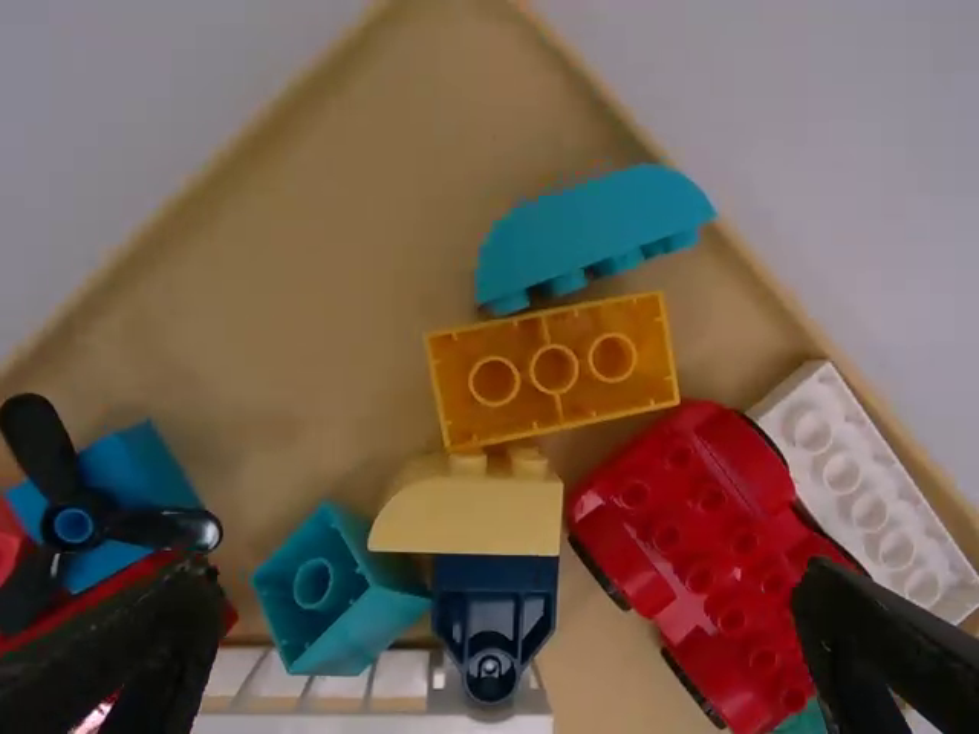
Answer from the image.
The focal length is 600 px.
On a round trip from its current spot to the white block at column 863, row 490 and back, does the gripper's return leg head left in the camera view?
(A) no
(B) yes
B
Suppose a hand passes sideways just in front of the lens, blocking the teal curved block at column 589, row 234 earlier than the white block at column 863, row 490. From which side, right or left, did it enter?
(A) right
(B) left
B
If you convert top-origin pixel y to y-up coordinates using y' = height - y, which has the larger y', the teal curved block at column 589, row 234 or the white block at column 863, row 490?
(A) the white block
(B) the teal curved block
B
